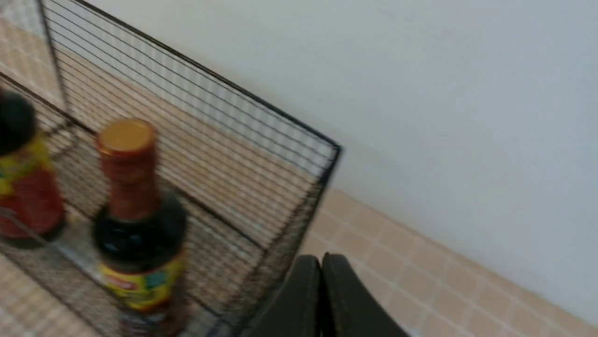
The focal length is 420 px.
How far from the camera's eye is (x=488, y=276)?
0.593 m

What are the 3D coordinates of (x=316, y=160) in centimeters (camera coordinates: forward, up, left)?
(63.7, 2.4, -1.4)

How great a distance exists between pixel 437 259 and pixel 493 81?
270mm

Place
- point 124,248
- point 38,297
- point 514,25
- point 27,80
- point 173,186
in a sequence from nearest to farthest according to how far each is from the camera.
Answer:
point 124,248 → point 514,25 → point 38,297 → point 173,186 → point 27,80

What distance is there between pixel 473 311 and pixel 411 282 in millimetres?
86

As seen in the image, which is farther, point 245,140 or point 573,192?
point 245,140

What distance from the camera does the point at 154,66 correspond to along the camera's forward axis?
2.186 feet

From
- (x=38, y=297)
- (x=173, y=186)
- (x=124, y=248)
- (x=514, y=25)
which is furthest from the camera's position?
(x=173, y=186)

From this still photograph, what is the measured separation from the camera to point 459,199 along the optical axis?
0.547 metres

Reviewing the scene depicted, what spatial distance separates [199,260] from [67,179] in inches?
8.21

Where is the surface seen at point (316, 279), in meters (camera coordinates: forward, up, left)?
(0.099, -0.024, -0.002)

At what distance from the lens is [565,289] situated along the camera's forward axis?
0.561m

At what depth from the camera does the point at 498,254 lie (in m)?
0.575

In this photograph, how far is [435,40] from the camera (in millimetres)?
430

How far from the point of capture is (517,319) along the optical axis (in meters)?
0.561

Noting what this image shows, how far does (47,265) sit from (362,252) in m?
0.378

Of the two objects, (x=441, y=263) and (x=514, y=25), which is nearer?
(x=514, y=25)

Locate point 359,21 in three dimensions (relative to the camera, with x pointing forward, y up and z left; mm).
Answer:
(455, 166, -55)

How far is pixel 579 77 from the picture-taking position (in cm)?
38.9

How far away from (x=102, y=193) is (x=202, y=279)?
17.9cm

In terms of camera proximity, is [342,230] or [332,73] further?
[342,230]

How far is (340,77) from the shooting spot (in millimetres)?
513

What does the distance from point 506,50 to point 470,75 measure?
42 mm
